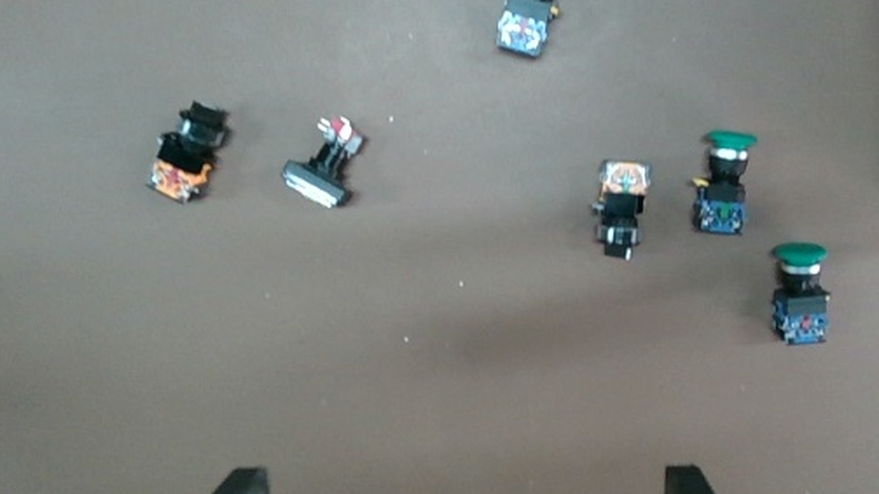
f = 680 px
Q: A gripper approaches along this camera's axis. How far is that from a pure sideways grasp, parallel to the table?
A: 77 deg
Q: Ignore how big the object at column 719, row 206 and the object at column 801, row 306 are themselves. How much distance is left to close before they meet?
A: 3.5 cm
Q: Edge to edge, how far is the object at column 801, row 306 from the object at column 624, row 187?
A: 10.8 cm
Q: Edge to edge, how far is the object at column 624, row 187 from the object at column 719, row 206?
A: 3.4 cm
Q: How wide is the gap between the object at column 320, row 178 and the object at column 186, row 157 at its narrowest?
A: 5.4 cm
